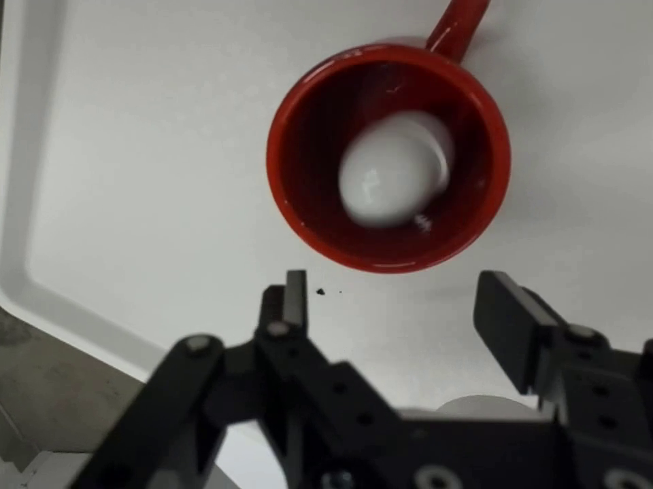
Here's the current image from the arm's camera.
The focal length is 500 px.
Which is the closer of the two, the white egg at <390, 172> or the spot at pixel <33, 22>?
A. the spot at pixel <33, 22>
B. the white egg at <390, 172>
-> B.
